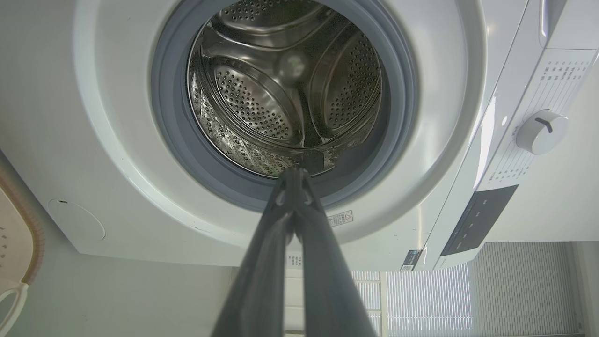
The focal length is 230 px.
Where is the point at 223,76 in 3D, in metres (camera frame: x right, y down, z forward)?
(-0.212, -0.245, 0.654)

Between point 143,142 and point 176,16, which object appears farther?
point 143,142

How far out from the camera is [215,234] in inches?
16.07

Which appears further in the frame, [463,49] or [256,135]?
[256,135]

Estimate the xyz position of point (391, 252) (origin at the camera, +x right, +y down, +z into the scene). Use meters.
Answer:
(0.166, 0.159, 0.408)

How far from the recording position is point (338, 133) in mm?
728

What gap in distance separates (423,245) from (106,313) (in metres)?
0.78

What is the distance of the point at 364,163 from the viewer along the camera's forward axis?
1.141 ft

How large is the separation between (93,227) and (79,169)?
14.1 centimetres

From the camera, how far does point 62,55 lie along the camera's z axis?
252mm

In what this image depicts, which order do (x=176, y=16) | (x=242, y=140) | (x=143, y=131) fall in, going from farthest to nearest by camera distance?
1. (x=242, y=140)
2. (x=143, y=131)
3. (x=176, y=16)

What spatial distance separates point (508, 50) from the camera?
237 millimetres

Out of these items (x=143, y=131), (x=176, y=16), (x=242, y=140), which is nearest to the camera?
(x=176, y=16)

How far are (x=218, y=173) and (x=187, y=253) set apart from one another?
0.19 meters

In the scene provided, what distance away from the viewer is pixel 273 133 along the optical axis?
2.439 ft

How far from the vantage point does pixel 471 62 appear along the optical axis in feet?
0.81

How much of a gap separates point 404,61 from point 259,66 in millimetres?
458

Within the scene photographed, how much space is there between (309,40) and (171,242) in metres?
0.55

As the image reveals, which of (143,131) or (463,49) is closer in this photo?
(463,49)

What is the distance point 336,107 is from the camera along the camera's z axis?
68.3cm

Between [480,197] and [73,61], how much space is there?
1.887ft

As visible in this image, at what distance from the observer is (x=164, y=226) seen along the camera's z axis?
39.7 cm

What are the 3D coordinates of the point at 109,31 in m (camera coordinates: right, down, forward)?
(-0.217, -0.152, 0.255)
